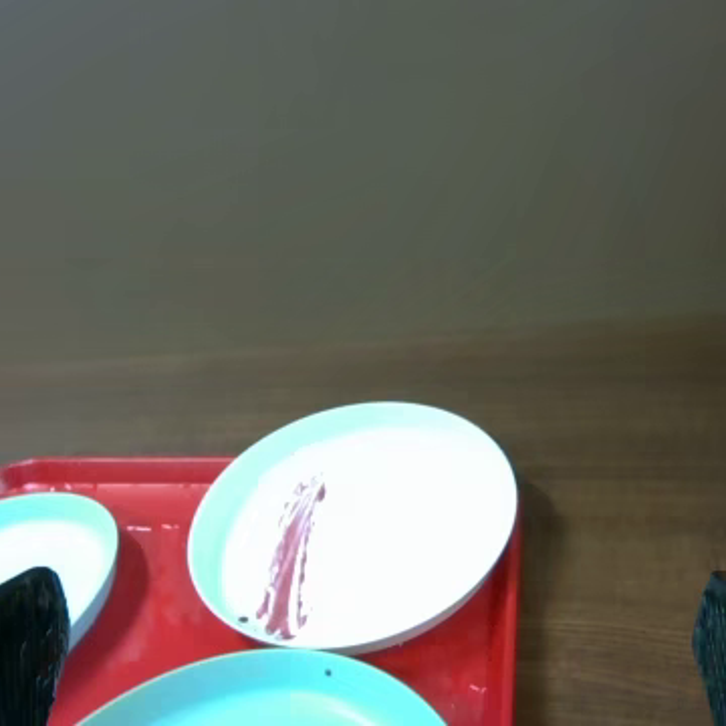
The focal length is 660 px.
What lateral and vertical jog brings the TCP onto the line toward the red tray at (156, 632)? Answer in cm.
Left 11.9 centimetres, then down 20.1 centimetres.
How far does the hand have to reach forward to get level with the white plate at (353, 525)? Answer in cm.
23.3 centimetres.
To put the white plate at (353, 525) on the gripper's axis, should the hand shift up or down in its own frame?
Down.
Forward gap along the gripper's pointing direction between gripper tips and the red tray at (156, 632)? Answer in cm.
17.9 centimetres.
